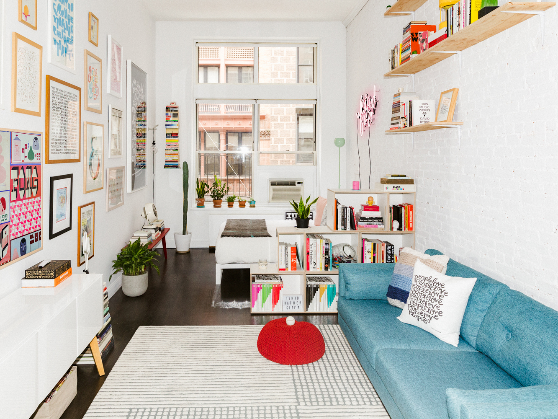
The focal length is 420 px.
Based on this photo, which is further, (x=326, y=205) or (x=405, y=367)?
(x=326, y=205)

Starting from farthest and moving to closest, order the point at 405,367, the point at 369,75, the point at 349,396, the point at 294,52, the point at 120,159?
1. the point at 294,52
2. the point at 369,75
3. the point at 120,159
4. the point at 349,396
5. the point at 405,367

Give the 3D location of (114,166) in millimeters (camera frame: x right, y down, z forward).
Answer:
(-1744, -449, 4404)

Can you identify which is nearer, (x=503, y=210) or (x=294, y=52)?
(x=503, y=210)

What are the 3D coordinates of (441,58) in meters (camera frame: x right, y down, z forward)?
(1.26, -1.17, 3.31)

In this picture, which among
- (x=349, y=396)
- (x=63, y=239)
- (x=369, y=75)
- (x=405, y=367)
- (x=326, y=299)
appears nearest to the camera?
(x=405, y=367)

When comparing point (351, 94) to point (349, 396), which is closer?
point (349, 396)

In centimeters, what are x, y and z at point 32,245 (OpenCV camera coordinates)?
(-158, 23, 265)

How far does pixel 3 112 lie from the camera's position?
7.59 ft

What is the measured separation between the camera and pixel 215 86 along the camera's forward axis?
22.3 ft

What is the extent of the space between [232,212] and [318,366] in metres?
4.02

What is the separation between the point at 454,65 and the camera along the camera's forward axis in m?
3.25

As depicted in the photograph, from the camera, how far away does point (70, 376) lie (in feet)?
7.79

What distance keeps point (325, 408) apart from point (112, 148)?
129 inches

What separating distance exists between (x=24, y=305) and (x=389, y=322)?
2.10 metres

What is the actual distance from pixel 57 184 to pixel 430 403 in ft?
9.01

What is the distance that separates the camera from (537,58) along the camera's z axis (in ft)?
7.65

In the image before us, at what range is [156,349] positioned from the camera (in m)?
3.09

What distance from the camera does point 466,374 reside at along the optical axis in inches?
80.2

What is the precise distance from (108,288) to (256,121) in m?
3.80

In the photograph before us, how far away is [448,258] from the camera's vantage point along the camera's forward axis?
9.38ft

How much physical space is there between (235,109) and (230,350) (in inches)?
184

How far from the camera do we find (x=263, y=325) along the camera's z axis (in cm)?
360
